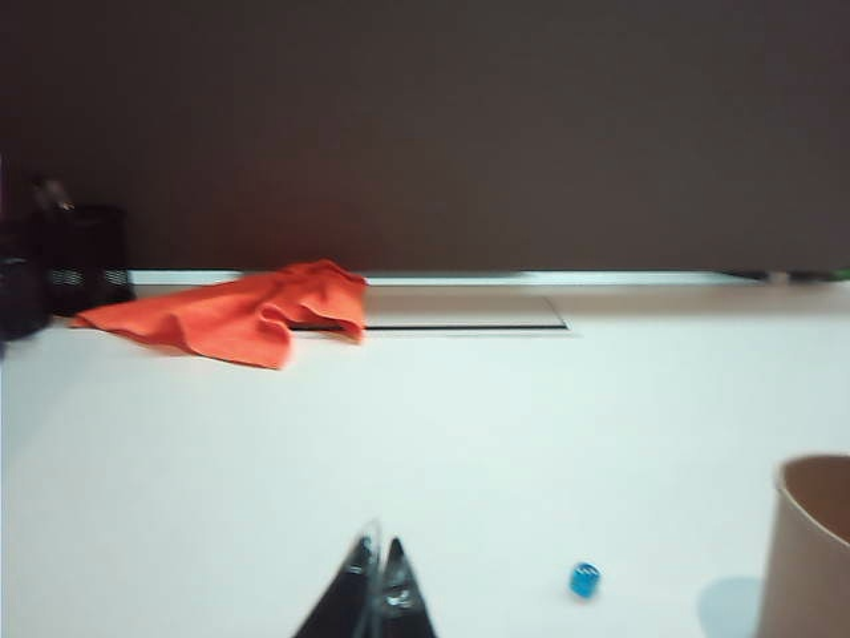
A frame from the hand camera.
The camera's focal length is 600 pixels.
How far is it from the fingertips to the blue die at x=585, y=580? I need it in inches. -> 9.8 inches
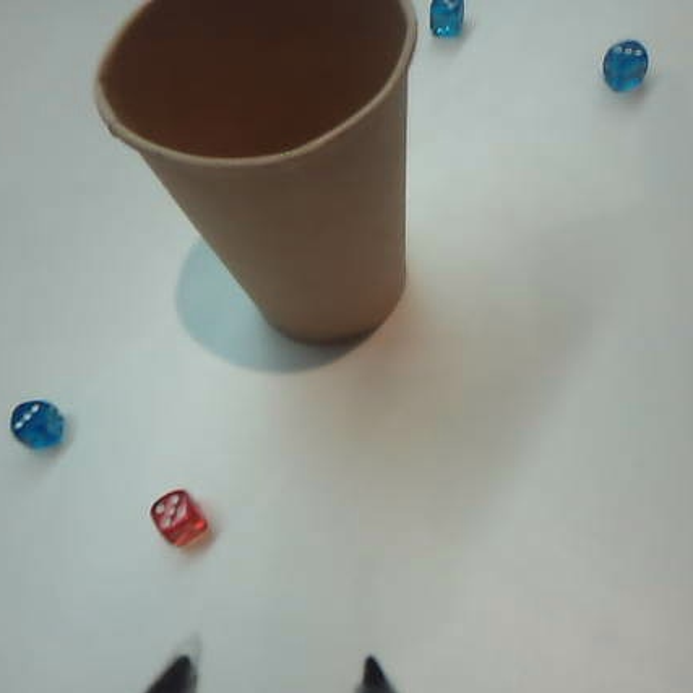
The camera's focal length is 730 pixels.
How far is it from the fingertips to the red die at x=177, y=520? I need it in inches. -> 4.8 inches
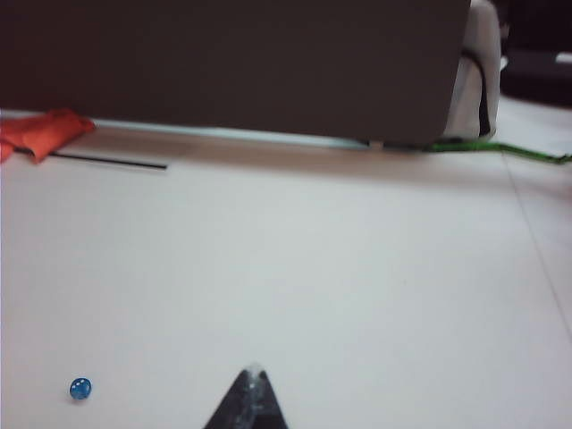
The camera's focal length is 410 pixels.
How far is it from the fingertips to the blue die at x=80, y=389? I need it in inches. -> 11.4 inches
